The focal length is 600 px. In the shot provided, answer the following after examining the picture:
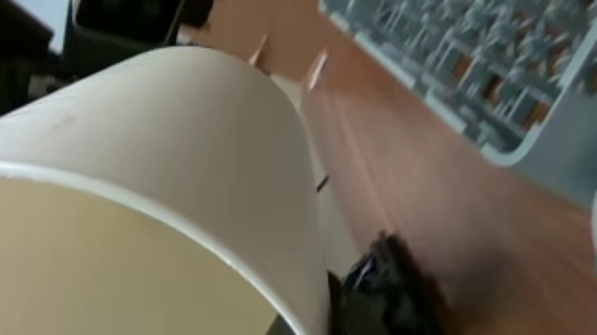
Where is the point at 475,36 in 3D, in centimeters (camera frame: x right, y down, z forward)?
(18.6, -13.8, 61.4)

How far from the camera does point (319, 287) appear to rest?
81 mm

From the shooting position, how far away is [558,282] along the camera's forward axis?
0.467 m

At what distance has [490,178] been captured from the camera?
566 millimetres

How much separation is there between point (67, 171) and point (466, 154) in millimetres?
580

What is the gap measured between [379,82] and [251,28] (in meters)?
0.241

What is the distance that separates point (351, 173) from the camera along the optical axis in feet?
2.637

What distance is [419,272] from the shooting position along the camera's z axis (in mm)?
620

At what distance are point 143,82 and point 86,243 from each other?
43 mm

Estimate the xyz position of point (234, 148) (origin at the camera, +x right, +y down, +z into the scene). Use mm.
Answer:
(-9, -3, 87)

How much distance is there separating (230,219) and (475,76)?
22.62 inches

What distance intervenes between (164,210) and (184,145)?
0.017 metres

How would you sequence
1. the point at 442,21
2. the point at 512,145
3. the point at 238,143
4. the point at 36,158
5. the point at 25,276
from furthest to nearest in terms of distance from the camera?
the point at 442,21 > the point at 512,145 > the point at 25,276 > the point at 238,143 > the point at 36,158

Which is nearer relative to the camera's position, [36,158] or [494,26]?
[36,158]

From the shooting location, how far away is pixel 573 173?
1.358 feet

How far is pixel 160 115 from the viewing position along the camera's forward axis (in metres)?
0.084

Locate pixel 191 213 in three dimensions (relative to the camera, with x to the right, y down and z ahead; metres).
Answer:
(-0.011, 0.005, 0.064)

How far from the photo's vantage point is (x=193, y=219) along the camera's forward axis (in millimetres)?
64

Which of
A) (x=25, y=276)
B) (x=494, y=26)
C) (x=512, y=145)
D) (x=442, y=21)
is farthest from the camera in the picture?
(x=442, y=21)

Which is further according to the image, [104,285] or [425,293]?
[425,293]

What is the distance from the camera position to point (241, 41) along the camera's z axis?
93.6cm

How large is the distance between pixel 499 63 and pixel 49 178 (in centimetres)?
56.2

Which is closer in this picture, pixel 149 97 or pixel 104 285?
pixel 149 97
